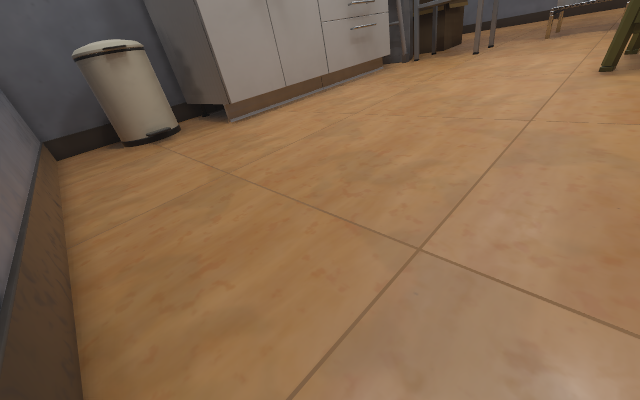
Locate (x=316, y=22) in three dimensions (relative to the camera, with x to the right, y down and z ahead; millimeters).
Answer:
(-17, -870, 1295)

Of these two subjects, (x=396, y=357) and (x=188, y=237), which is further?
(x=188, y=237)

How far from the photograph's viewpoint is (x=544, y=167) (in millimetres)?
411

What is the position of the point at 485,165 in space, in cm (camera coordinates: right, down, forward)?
(28.2, -5.9, 45.0)

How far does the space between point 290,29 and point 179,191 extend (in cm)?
98.8

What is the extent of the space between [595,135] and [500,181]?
24.0cm

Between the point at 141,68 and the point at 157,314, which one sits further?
the point at 141,68

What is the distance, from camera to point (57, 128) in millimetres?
1148

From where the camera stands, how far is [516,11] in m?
2.86

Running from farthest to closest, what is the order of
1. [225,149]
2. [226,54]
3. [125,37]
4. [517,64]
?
[125,37] → [517,64] → [226,54] → [225,149]

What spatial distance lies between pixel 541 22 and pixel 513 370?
371.4cm

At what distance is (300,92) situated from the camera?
141.2cm

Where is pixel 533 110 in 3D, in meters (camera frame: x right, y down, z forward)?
(0.507, -0.212, 0.627)

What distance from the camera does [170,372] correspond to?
0.24 m

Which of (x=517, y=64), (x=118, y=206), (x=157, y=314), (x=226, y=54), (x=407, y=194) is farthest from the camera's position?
(x=517, y=64)

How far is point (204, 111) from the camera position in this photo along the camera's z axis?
146.5 cm

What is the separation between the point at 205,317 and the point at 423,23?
8.320 ft

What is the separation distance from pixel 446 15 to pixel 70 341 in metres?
2.59

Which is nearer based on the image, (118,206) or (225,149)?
(118,206)

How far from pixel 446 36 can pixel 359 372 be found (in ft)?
8.24

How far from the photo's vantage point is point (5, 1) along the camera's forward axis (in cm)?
97.4

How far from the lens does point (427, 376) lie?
19.9 cm

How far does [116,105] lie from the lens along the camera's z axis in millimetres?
1040
